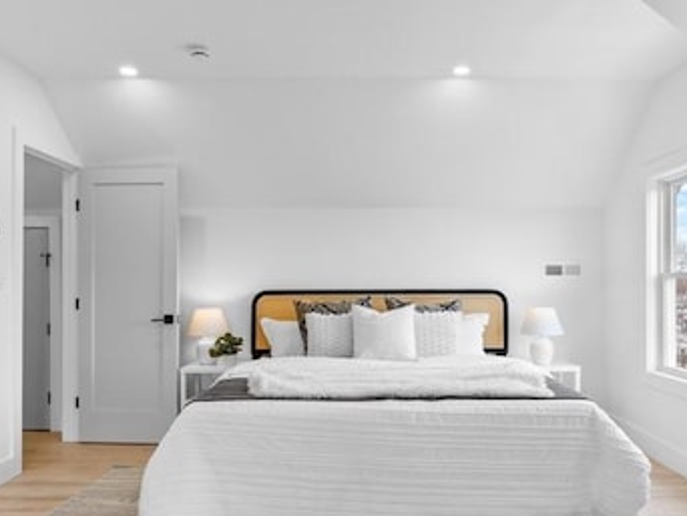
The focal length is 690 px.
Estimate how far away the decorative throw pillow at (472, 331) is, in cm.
530.1
